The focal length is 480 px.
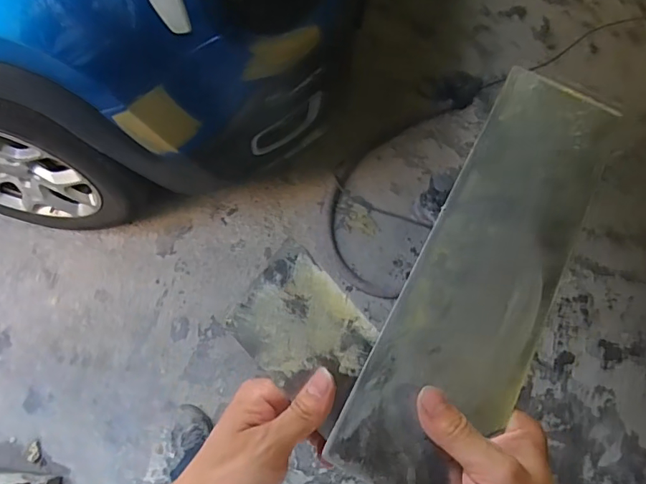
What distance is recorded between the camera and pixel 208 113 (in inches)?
43.90

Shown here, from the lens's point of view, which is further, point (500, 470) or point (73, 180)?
point (73, 180)

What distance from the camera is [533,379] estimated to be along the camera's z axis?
1406 mm

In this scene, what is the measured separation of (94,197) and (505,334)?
1350 millimetres

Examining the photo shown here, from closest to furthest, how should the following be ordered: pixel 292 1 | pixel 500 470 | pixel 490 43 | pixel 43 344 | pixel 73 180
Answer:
pixel 500 470
pixel 292 1
pixel 73 180
pixel 43 344
pixel 490 43

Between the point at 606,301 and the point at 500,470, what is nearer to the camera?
the point at 500,470

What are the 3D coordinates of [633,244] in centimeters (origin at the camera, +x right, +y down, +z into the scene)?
(104.1, 1.1, 157.8)

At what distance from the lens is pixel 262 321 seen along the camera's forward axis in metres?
0.316

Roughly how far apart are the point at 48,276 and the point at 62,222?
179mm

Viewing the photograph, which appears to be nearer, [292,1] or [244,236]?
[292,1]

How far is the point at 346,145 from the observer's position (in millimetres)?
1653

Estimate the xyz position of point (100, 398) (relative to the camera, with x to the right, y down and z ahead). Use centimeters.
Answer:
(-65.7, 46.5, 139.0)

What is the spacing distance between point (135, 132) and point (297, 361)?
0.916 metres

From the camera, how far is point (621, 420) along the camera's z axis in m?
1.391

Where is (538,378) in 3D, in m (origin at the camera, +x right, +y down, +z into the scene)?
(0.655, 0.417, 1.410)

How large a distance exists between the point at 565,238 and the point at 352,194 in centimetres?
137.0

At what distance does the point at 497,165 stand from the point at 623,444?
1409mm

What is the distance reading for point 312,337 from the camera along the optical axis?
31.6 centimetres

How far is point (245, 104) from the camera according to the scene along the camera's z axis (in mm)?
1140

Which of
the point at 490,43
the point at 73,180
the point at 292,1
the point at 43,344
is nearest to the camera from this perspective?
the point at 292,1

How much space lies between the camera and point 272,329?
31.6 centimetres

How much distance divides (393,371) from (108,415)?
1.319 metres

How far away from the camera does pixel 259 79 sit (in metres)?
1.109
